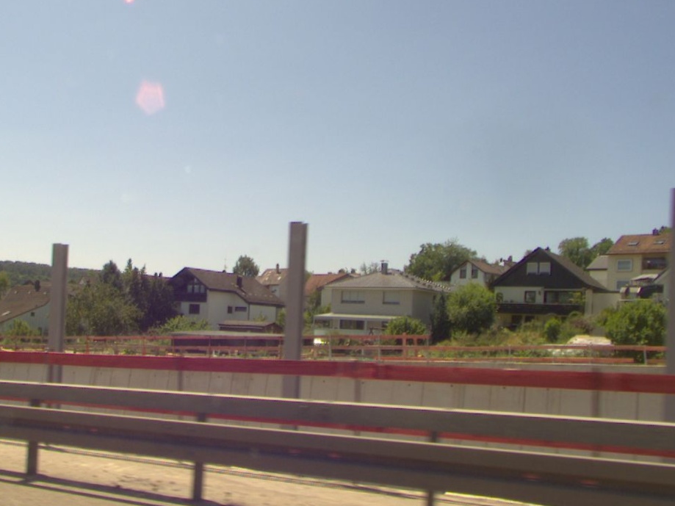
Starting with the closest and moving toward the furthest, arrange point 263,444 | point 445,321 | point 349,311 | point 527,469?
point 527,469, point 263,444, point 445,321, point 349,311

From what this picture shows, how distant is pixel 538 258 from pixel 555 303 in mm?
4850

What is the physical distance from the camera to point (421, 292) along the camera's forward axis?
79923 mm

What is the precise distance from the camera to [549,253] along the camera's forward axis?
8320cm

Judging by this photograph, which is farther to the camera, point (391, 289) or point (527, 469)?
point (391, 289)

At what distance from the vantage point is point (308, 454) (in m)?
33.0

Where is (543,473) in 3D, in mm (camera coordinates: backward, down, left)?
(-29546, 8292, -7840)

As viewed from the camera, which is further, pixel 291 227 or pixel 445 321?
pixel 445 321

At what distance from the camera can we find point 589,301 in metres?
80.2

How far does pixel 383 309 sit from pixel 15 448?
72.1 metres

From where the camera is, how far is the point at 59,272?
13076 mm

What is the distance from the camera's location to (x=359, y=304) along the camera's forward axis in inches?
3187

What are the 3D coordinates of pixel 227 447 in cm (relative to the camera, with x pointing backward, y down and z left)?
(-3452, 915, 534)

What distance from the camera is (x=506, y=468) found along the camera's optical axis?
3005 centimetres

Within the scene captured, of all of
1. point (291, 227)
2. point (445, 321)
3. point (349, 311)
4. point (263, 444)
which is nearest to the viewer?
point (291, 227)

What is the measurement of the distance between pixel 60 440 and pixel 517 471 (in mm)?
26366

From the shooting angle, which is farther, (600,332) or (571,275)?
(571,275)

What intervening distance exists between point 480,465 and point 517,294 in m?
52.9

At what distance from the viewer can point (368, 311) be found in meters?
80.3

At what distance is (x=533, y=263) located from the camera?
81.1 m

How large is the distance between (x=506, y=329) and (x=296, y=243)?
65093mm

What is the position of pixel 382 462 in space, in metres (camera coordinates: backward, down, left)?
(-31.74, 8.77, -1.89)

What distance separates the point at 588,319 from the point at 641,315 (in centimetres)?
2391
